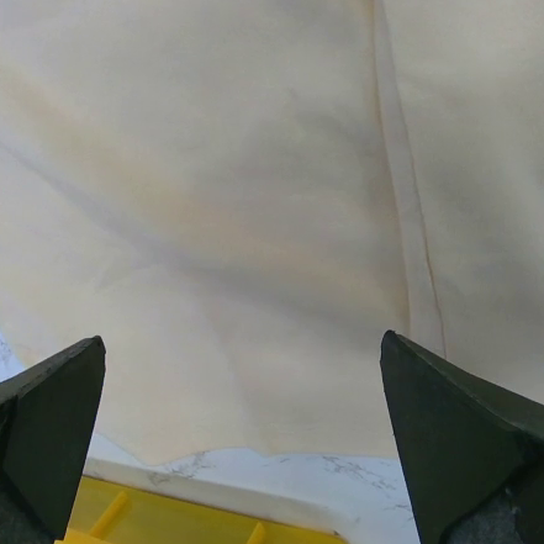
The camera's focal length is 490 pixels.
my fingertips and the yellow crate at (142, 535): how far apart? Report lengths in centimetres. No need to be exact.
23
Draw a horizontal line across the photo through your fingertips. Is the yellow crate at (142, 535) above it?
no
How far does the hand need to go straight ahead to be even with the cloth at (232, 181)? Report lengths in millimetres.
69
